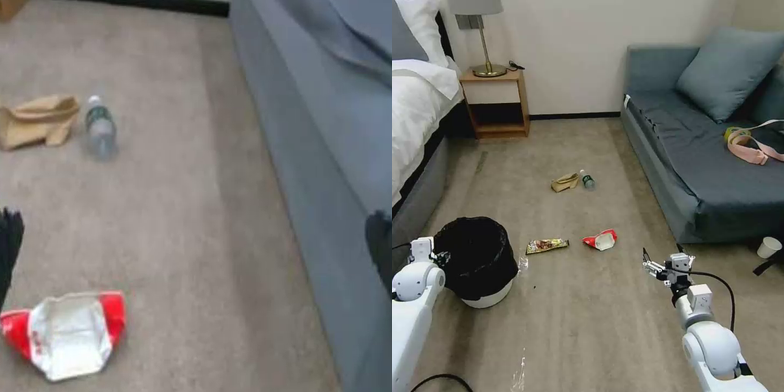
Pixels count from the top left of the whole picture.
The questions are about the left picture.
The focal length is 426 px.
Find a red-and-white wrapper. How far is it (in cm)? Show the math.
Location: (68, 332)
Endpoints: (13, 348), (124, 324)
Size in pixels = √((124 − 13)² + (348 − 324)²) = 114 px
Real size ≈ 13.8 cm
Depth = focal length × real size / size in pixels = 426 × 13.8 / 114 = 51.6 cm
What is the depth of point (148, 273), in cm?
67.2
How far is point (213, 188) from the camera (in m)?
0.856
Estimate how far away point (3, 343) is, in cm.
55.2
